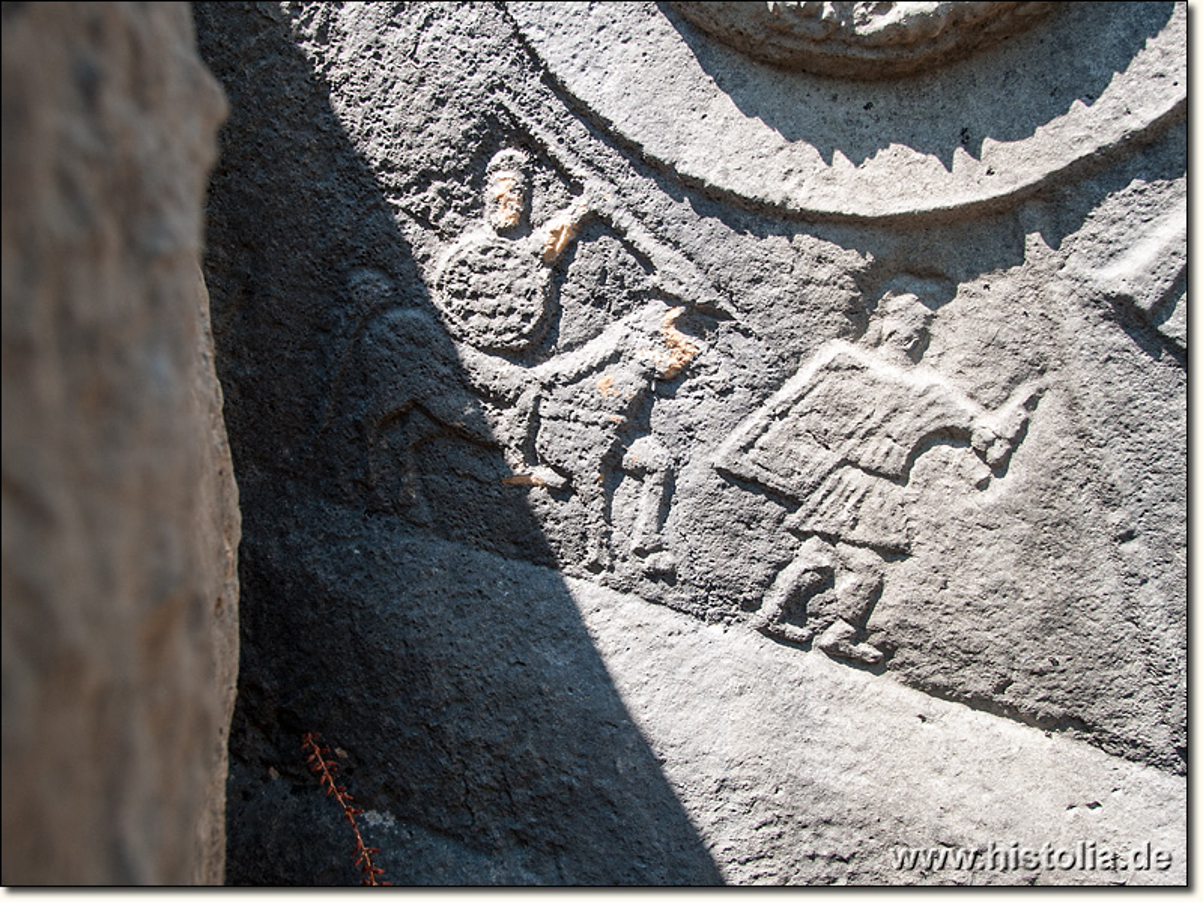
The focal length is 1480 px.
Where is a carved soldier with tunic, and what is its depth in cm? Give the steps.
Location: (859, 466)
Endpoints: (784, 638), (925, 307)
Apparent size = √((925 - 784)² + (638 - 307)²) = 360 px
True size ≈ 28.0 cm
Distance = focal length · true size / apparent size = 1480 · 28.0 / 360 = 115.1 cm
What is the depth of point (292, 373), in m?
1.213
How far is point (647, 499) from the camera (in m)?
1.173
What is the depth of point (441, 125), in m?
1.184
